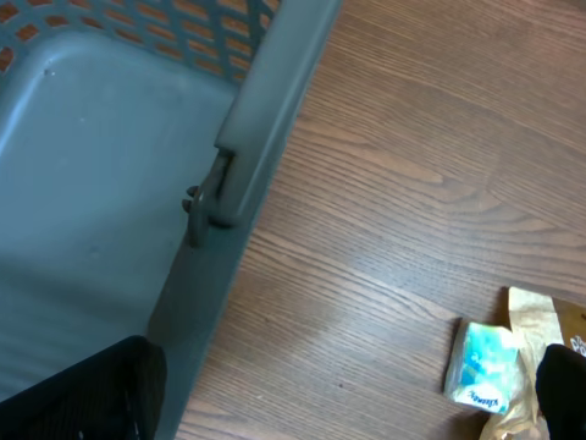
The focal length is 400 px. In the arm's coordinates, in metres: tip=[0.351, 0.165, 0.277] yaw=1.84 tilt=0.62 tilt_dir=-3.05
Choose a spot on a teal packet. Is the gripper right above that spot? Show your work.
Teal packet: pixel (482, 374)
Spot straight below the gripper: (307, 304)
Offset right in the image ≈ 0.155 m
Offset up in the image ≈ -0.059 m
Image right, in the arm's axes = (cos(yaw), sin(yaw)) = (cos(1.84), sin(1.84)) = (-0.266, 0.964)
Image up, in the arm's axes = (-sin(yaw), cos(yaw)) = (-0.964, -0.266)
Move = offset right * image right + offset up * image up = 0.155 * (-0.266, 0.964) + (-0.059) * (-0.964, -0.266) = (0.016, 0.165) m
Target = tip + move = (0.351, 0.165) + (0.016, 0.165) = (0.367, 0.330) m
Distance to move = sqrt(0.016^2 + 0.165^2) = 0.166 m
Lined up (within 0.02 m)? 0.166 >= 0.02, so no
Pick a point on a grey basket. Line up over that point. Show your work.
Grey basket: pixel (130, 97)
Spot straight below the gripper: (307, 304)
Offset right in the image ≈ -0.164 m
Offset up in the image ≈ 0.180 m
Image right, in the arm's axes = (cos(yaw), sin(yaw)) = (cos(1.84), sin(1.84)) = (-0.266, 0.964)
Image up, in the arm's axes = (-sin(yaw), cos(yaw)) = (-0.964, -0.266)
Move = offset right * image right + offset up * image up = -0.164 * (-0.266, 0.964) + 0.180 * (-0.964, -0.266) = (-0.130, -0.206) m
Target = tip + move = (0.351, 0.165) + (-0.130, -0.206) = (0.221, -0.041) m
Distance to move = sqrt((-0.130)^2 + (-0.206)^2) = 0.244 m
Already lined up (within 0.02 m)? 0.244 >= 0.02, so no
